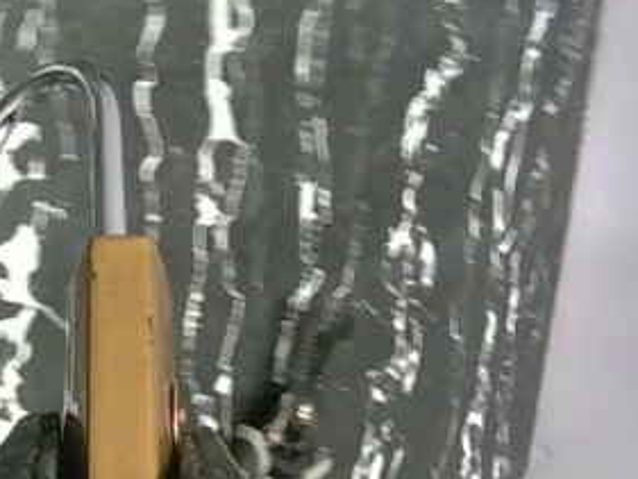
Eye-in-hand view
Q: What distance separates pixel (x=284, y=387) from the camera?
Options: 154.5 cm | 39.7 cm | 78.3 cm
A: 39.7 cm
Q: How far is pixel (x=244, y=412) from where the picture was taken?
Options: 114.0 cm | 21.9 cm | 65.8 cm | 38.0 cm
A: 38.0 cm
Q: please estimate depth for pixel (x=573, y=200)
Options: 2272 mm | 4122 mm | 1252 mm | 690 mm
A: 690 mm
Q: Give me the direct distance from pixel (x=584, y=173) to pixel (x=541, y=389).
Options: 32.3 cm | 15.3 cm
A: 15.3 cm
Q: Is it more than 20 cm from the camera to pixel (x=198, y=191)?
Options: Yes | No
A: Yes
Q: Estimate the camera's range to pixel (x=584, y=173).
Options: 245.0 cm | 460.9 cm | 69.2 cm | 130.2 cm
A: 69.2 cm
